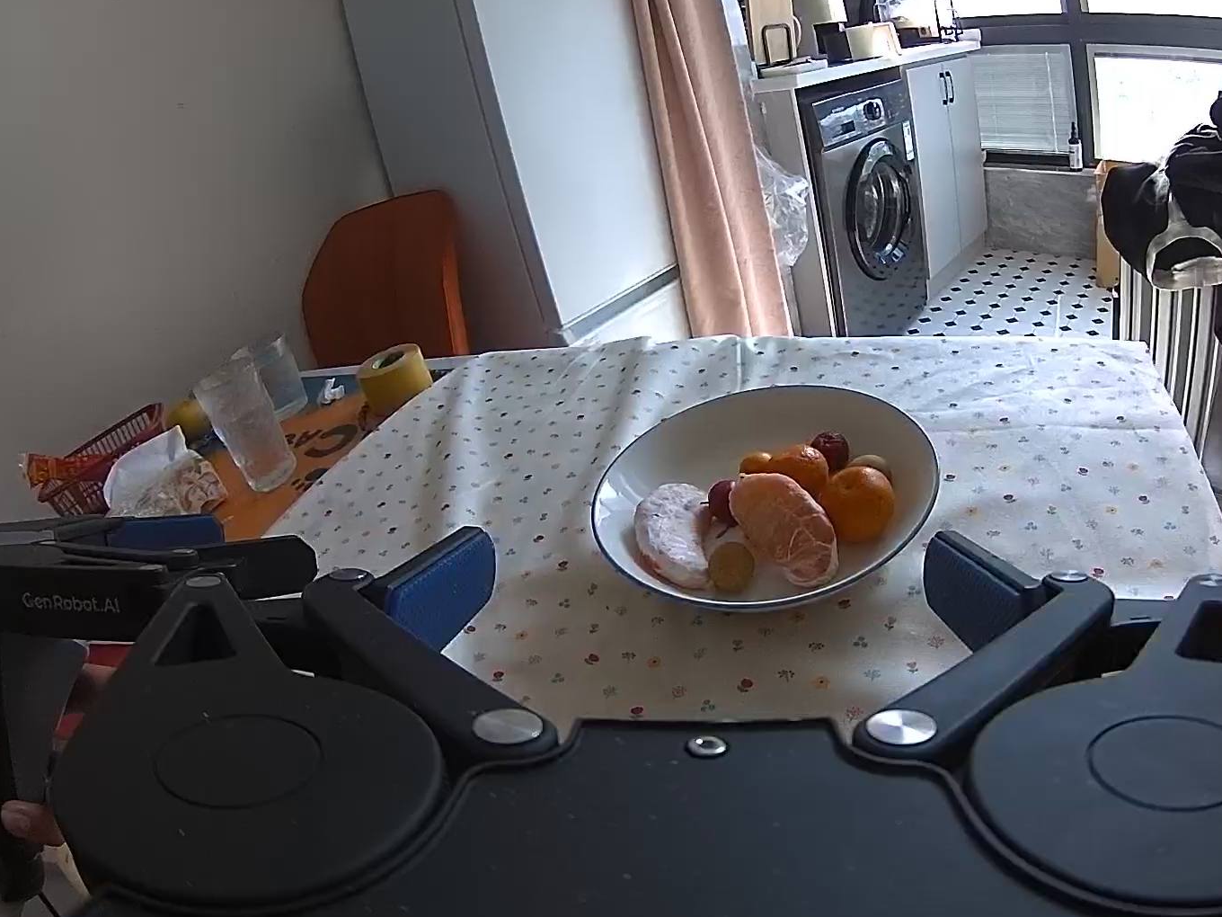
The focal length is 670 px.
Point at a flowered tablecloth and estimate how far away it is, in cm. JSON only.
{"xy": [1047, 427], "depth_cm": 42.6}
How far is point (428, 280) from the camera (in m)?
1.20
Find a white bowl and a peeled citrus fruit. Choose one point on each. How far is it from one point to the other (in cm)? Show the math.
White bowl: pixel (687, 436), depth ≈ 46.6 cm
Peeled citrus fruit: pixel (786, 521), depth ≈ 35.5 cm
Difference in the image plane ≈ 6.7 cm
Depth difference = 46.6 − 35.5 = 11.1 cm
Total distance = √(difference in the image plane² + depth difference²) = √(6.7² + 11.1²) = 13.0 cm
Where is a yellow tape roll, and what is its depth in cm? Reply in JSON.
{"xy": [395, 378], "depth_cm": 67.1}
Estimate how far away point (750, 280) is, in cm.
150.3
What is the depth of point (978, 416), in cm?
46.0
